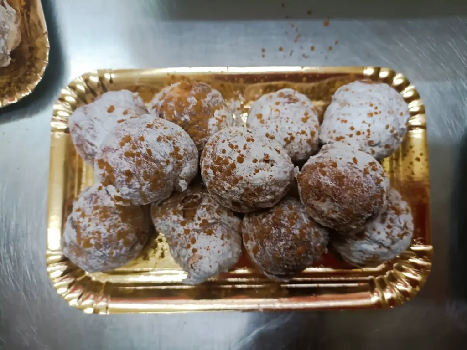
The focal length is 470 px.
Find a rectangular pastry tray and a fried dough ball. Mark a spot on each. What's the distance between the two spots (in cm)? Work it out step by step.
Rectangular pastry tray: pixel (242, 279), depth ≈ 30.0 cm
Fried dough ball: pixel (146, 161), depth ≈ 24.2 cm
Difference across the image ≈ 8.9 cm
Depth difference = 30.0 - 24.2 = 5.8 cm
Distance = √(difference across the image² + depth difference²) = √(8.9² + 5.8²) = 10.6 cm
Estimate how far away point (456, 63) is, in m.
0.361
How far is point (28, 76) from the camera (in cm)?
33.2
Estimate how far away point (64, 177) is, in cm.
30.3
